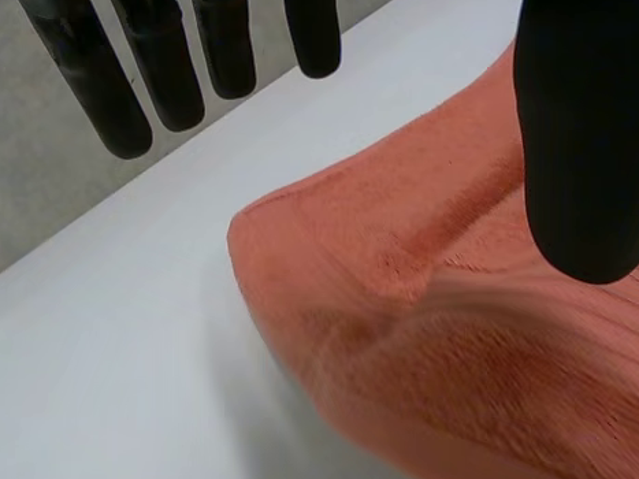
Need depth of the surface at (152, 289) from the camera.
Approx. 40.7 cm.
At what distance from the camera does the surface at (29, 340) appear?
Approx. 44.5 cm.
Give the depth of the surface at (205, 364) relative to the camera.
Approx. 30.3 cm.
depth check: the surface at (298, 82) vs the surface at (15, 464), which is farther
The surface at (298, 82).
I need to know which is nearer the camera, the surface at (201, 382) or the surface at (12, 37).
The surface at (201, 382).
